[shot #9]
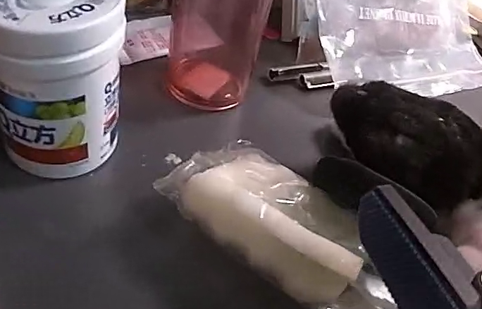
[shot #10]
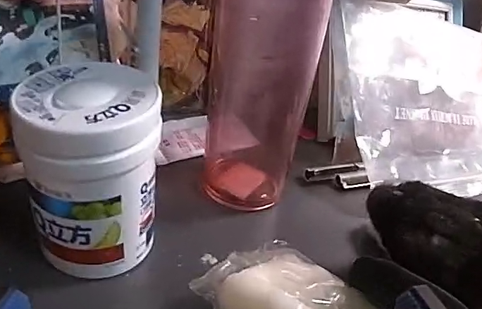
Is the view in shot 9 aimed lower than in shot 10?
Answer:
yes
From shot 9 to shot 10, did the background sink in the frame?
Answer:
yes
